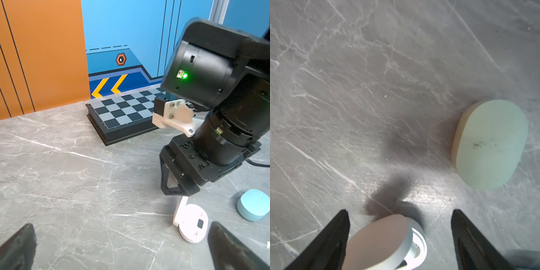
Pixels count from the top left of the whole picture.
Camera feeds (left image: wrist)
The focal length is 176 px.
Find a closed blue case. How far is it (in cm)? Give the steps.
Pixel: (254, 204)
Opposite edges: (243, 217), (264, 193)
Size in the image = √((264 - 243)² + (217 - 193)²) = 32 px
Actual size ≈ 5.9 cm
Distance from the camera = focal length · actual size / size in the image = 176 · 5.9 / 32 = 32.5 cm
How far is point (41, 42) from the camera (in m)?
0.52
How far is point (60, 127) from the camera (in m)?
0.52
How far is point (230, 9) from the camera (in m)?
0.73
